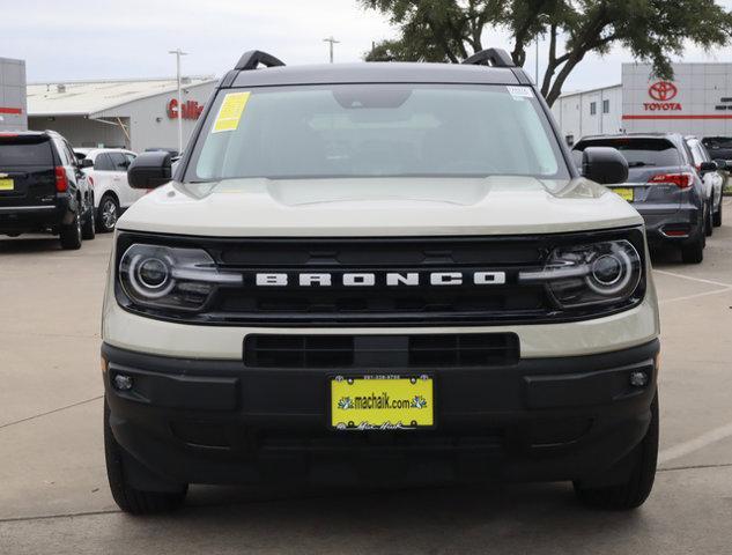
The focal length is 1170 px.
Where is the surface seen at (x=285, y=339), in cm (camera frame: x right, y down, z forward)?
(-24, 18, 345)

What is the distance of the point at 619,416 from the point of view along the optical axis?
11.7 feet

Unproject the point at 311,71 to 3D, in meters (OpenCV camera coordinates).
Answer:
(-0.24, -0.91, 5.13)

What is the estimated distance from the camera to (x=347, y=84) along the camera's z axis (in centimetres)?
497

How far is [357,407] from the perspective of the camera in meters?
3.41

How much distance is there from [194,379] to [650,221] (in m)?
10.5

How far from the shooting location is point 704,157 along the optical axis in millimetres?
17312

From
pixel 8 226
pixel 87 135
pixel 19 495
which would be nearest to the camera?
pixel 19 495

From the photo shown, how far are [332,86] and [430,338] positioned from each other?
6.07 feet

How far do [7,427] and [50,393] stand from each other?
0.77 meters

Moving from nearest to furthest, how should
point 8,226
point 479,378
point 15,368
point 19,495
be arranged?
point 479,378, point 19,495, point 15,368, point 8,226

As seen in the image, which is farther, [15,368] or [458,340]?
[15,368]

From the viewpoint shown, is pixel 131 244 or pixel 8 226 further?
pixel 8 226

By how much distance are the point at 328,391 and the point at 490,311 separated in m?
0.54

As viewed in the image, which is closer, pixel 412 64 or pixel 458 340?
pixel 458 340

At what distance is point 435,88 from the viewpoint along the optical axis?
16.3 feet

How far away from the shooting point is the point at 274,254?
11.4ft

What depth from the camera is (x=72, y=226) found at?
1608cm

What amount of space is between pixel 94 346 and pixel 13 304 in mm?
2745

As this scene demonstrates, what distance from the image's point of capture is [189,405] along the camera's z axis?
346 cm

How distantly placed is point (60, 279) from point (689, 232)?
702 centimetres

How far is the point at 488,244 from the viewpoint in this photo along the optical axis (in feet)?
11.4

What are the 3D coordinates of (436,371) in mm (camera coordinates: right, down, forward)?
(206, 275, 3404)
